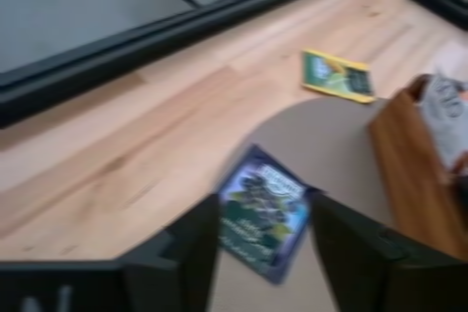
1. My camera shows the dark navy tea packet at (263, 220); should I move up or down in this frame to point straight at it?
down
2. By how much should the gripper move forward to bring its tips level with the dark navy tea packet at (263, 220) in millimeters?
about 61 millimeters
